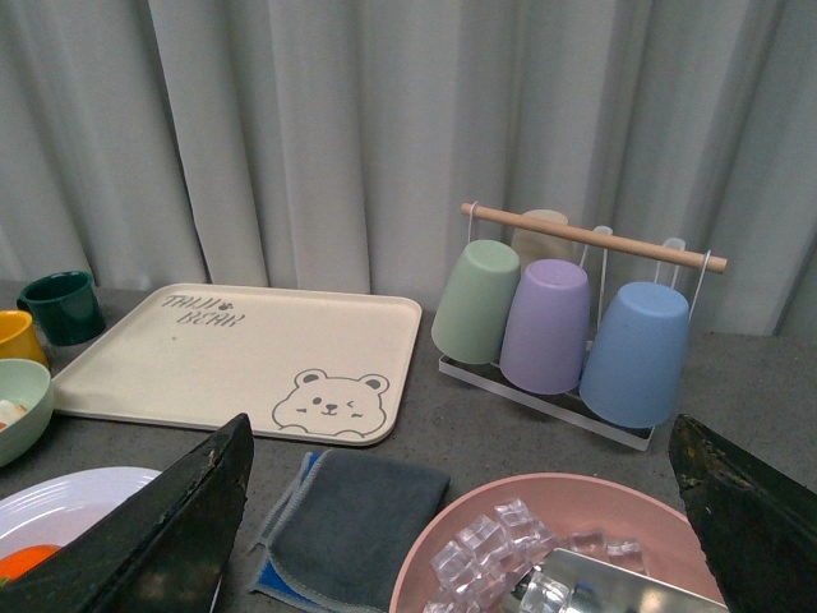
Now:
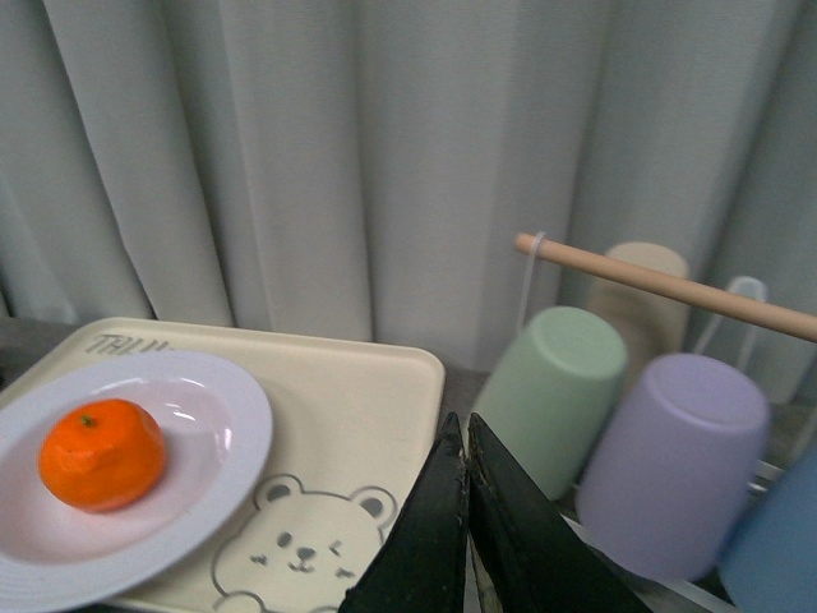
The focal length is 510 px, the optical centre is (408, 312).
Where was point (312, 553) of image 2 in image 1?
[335, 406]
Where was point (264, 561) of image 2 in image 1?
[305, 410]
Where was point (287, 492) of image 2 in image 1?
[316, 378]
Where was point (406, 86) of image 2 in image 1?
[392, 112]
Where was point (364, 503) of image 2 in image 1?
[368, 382]
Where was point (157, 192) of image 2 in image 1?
[223, 185]
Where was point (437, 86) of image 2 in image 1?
[411, 111]
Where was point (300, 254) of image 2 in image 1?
[320, 227]
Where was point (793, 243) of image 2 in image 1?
[653, 211]
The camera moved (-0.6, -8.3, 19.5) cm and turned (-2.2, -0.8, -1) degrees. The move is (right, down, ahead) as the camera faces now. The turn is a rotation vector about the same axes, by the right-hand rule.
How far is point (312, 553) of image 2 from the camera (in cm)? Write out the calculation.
Match in image 1: (335, 406)
Lens distortion: small
With the camera's turn undone = (335, 406) rotated by (2.2, 0.8, 1) degrees = (341, 385)
Disparity in y = 385 - 553 = -168 px
Pixels from centre = 385 - 312 = 73 px
Depth = (focal length * move down - pixels from centre * move ahead) / disparity = (510 * (-8.3) - 73 * 19.5) / (-168) = (-4233 - 1423.5) / (-168) = -5656.5 / (-168) = 33.7 cm
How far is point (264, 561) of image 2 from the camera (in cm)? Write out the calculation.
Match in image 1: (305, 410)
Lens distortion: small
With the camera's turn undone = (305, 410) rotated by (2.2, 0.8, 1) degrees = (312, 388)
Disparity in y = 388 - 561 = -173 px
Pixels from centre = 388 - 312 = 76 px
Depth = (focal length * move down - pixels from centre * move ahead) / disparity = (510 * (-8.3) - 76 * 19.5) / (-173) = (-4233 - 1482) / (-173) = -5715 / (-173) = 33.0 cm
